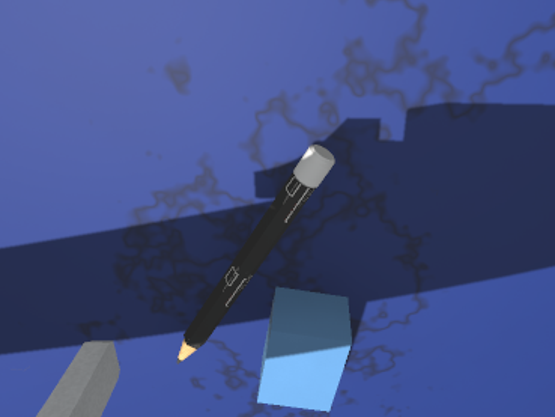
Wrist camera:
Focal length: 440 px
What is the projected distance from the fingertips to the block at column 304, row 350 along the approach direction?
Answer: Still 5.8cm.
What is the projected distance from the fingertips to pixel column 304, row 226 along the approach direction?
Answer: Still 8.2cm.
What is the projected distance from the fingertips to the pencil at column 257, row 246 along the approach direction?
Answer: Still 7.2cm.
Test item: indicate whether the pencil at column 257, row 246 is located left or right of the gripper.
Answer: From what I can see, left.
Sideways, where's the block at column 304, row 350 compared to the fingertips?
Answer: Should be 1.0cm left.
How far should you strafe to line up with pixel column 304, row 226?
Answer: My estimate is 1.1cm left.
